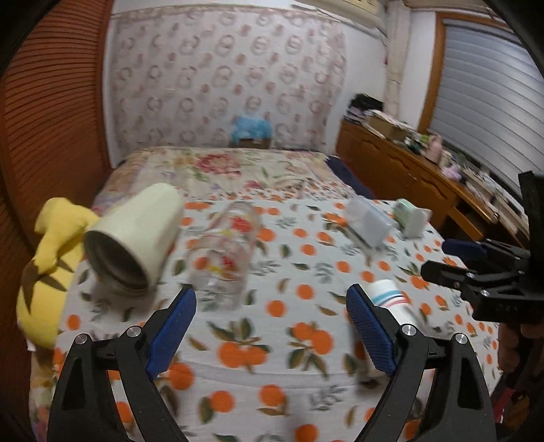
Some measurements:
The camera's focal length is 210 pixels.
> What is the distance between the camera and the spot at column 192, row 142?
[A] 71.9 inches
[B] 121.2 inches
A
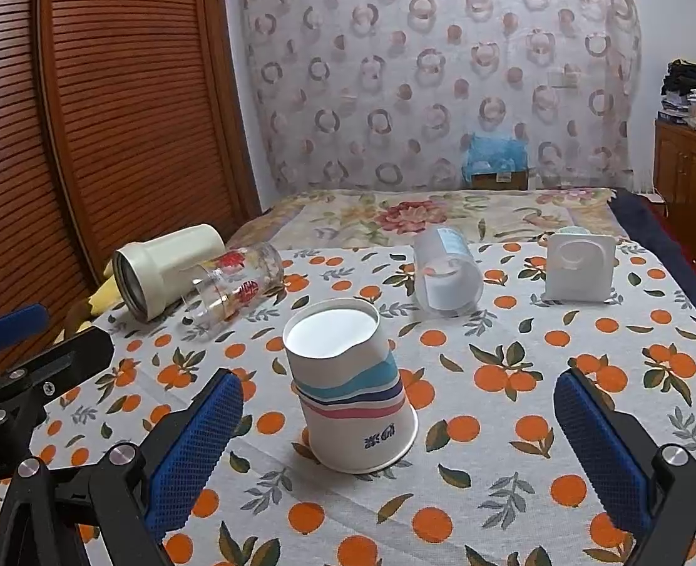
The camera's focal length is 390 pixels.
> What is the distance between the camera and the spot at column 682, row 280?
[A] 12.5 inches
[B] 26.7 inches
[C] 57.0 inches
B
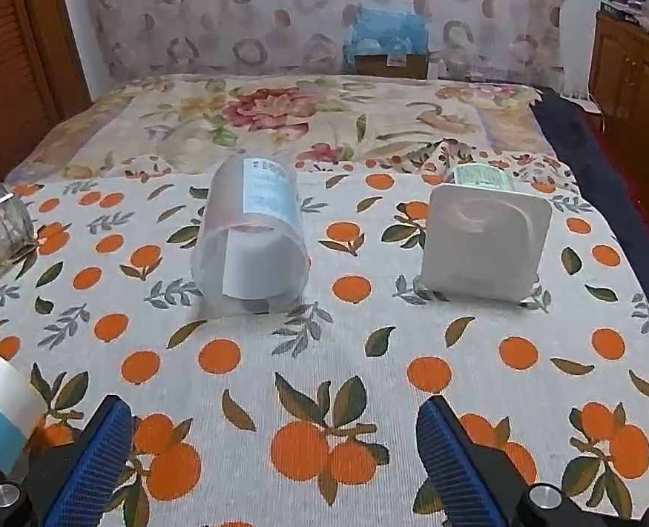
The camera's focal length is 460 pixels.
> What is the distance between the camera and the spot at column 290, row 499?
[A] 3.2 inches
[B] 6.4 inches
B
